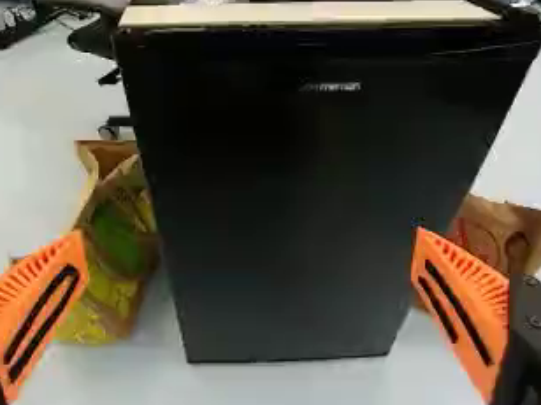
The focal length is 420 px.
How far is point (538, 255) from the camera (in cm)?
88.5
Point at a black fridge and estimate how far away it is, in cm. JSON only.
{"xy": [324, 79], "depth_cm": 46.9}
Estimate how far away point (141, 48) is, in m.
0.443
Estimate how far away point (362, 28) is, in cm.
44.7
